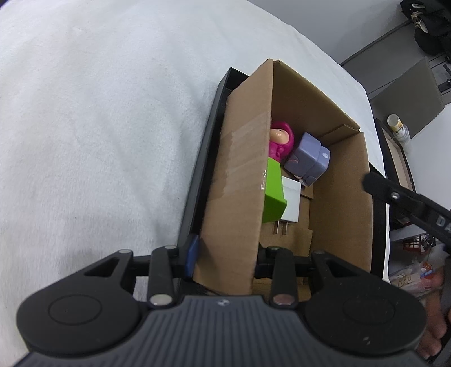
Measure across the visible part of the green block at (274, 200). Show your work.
True size ~ 5.2 cm
Edges: (273, 222), (278, 162)
Apparent size = sqrt((278 - 273)**2 + (222 - 162)**2) = 60 px
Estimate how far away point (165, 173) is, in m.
0.19
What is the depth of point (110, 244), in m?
0.15
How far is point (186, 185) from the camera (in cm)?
19.8
